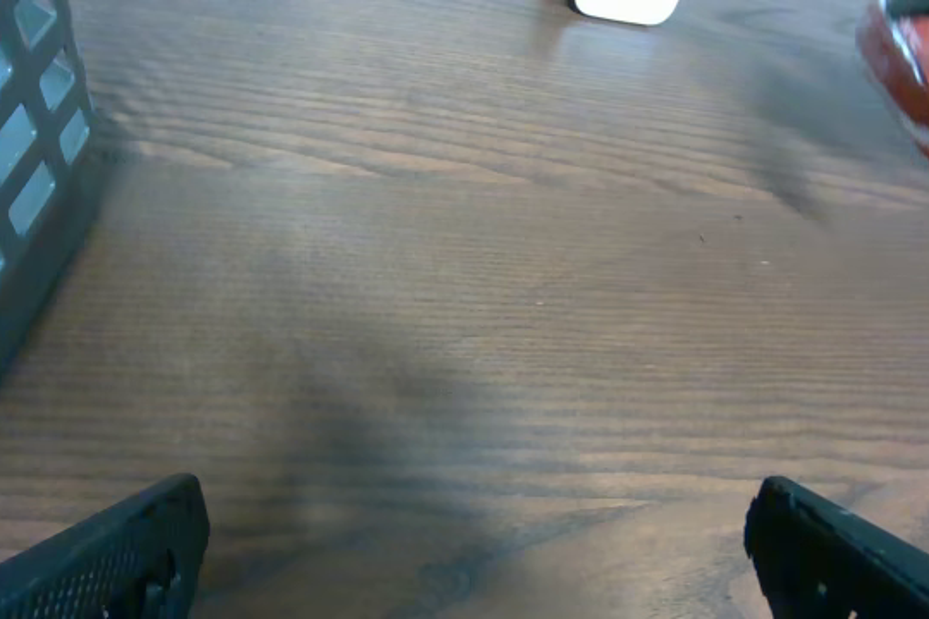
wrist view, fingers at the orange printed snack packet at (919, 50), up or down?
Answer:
up
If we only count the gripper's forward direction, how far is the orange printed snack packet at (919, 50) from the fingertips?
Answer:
23 cm
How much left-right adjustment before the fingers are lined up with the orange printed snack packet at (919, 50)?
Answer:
22 cm to the right
